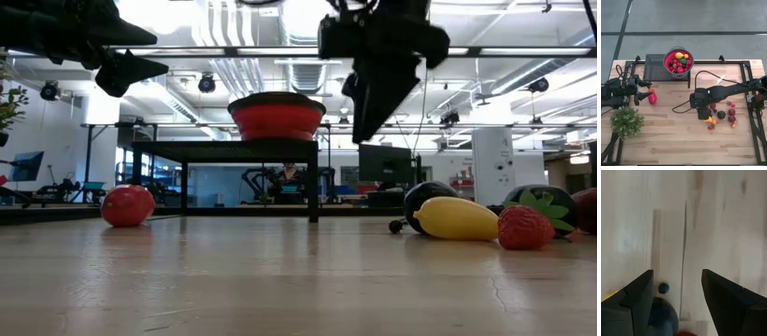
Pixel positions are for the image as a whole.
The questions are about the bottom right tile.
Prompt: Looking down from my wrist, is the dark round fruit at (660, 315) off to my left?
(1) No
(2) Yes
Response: (2) Yes

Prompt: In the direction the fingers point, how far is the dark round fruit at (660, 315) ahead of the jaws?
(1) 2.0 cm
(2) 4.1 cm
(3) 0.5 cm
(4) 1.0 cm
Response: (2) 4.1 cm

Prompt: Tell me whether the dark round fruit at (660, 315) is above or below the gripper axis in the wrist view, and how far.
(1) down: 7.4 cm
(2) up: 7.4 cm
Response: (1) down: 7.4 cm

